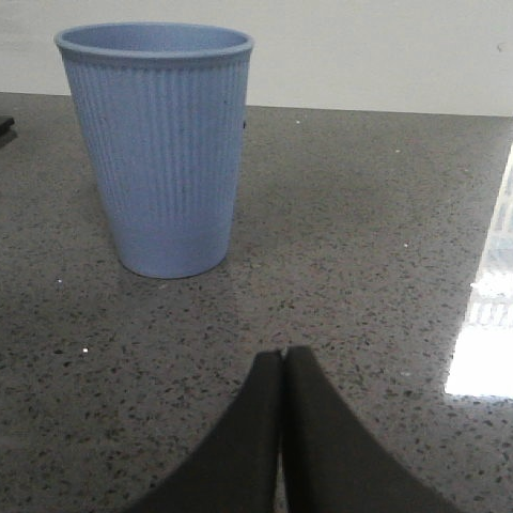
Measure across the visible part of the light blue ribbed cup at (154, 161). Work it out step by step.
Actual size: about 12.4 cm
Opposite edges: (154, 22), (154, 276)
Size in the image = 276 - 22 = 254 px
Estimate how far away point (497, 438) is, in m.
0.183
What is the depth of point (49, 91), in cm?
53.8
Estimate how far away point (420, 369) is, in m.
0.211
